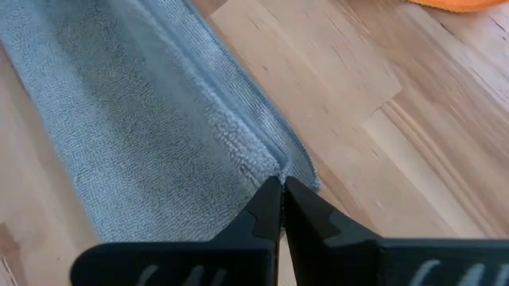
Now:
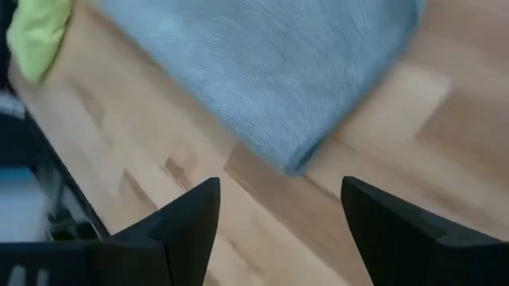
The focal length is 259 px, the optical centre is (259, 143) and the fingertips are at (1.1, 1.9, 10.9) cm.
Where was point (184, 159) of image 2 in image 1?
[26, 234]
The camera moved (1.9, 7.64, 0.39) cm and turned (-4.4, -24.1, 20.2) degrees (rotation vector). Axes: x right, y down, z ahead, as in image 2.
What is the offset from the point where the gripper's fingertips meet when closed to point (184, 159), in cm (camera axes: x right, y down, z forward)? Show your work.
Match in image 1: (26, 234)
Lens distortion: small
With the camera's turn undone = (26, 234) rotated by (4.4, 24.1, -20.2) degrees = (207, 238)
Shift in y = 238 - 159 = 79 px
Pixels from centre = 238 - 143 = 95 px
Depth = (focal length × move down - pixels from centre × move ahead) / shift = (259 × 7.64 - 95 × 0.39) / 79 = (1978.76 - 37.05) / 79 = 1941.71 / 79 = 24.6 cm
Right of the camera = (x - centre x) × depth / focal length = (184 - 259) × 24.6 / 259 = -7.1 cm
Down from the camera = (y - centre y) × depth / focal length = (159 - 143) × 24.6 / 259 = 1.5 cm
Offset = (right, down, depth) - fingertips = (-7.1, 1.5, 24.6) - (1.1, 1.9, 10.9) = (-8.2, -0.4, 13.7) cm
Would closing now pinch that exact spot? no
